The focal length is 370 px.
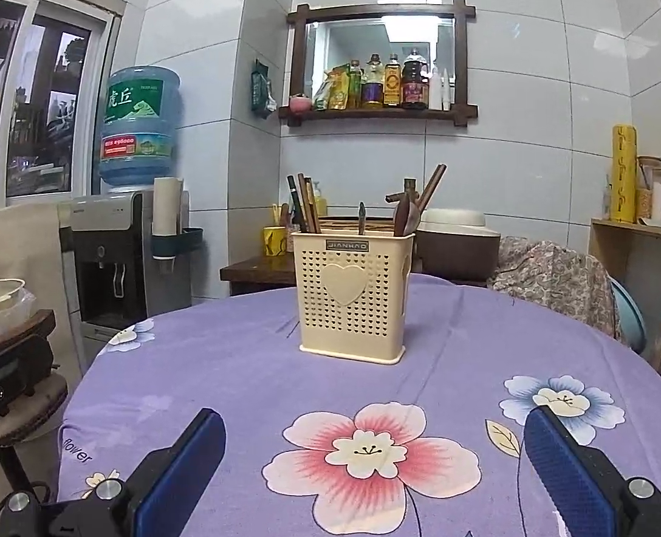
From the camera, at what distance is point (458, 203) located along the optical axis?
1.35 metres

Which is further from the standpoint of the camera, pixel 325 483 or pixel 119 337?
pixel 119 337

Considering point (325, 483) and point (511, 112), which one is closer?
point (325, 483)

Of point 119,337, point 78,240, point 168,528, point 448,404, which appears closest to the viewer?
point 168,528

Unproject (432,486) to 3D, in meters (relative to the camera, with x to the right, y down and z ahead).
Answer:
(0.069, 0.155, 0.226)

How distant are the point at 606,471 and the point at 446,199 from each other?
1388 mm

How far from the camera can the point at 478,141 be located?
1289 mm

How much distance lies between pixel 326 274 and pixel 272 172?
110.4 centimetres

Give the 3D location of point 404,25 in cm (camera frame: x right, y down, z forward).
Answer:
(26.9, -100.8, 128.4)

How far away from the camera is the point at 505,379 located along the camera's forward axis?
380mm

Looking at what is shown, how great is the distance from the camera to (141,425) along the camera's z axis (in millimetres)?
297

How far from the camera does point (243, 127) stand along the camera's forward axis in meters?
1.20

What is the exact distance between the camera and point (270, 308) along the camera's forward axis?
0.66 metres

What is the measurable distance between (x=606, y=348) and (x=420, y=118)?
1.13 m

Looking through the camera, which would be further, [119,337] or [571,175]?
[571,175]

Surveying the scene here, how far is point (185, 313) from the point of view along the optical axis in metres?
0.62

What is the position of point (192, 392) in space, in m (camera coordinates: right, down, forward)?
(-0.151, 0.128, 0.366)

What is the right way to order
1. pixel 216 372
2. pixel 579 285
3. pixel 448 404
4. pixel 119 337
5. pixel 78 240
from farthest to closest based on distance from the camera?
pixel 78 240, pixel 579 285, pixel 119 337, pixel 216 372, pixel 448 404

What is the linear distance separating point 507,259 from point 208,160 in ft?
3.27

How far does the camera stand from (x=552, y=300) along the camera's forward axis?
34.20 inches

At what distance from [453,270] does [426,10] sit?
1084mm

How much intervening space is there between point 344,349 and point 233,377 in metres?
0.14

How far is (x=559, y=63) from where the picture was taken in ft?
3.71
